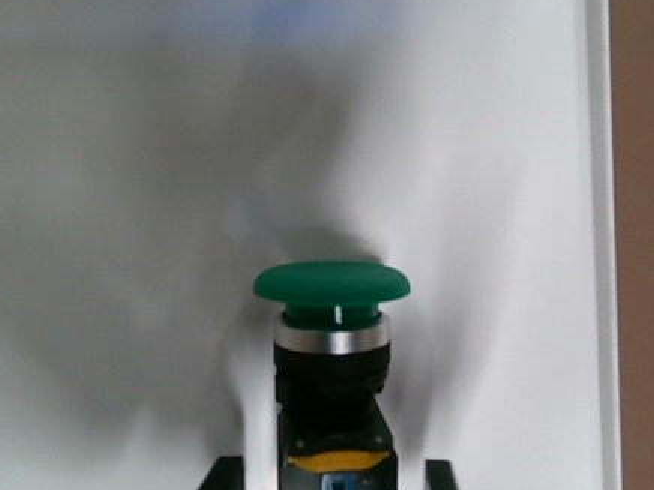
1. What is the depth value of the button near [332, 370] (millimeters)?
136 mm
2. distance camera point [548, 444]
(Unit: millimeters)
183 mm
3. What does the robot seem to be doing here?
It seems to be picking up or putting down an object on a white surface.
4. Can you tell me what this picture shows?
A green push button with a silver collar and a black body lies on a white surface, between the dark tips of a gripper at the bottom edge.
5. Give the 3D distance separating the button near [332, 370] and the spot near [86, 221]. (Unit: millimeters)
80 mm
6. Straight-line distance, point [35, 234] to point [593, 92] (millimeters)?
163 mm
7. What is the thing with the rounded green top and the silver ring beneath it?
A mushroom-head push button
